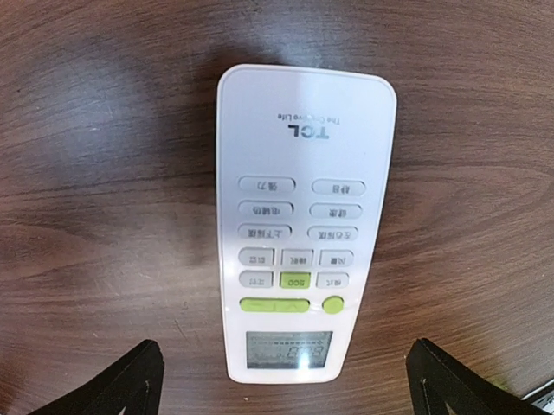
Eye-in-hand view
### need width of the white remote at column 305, row 134
Give it in cm. Return JSON.
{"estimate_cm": 5}

### Depth to the white remote at column 305, row 134, please. Give it in cm. Return JSON.
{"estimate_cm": 9}

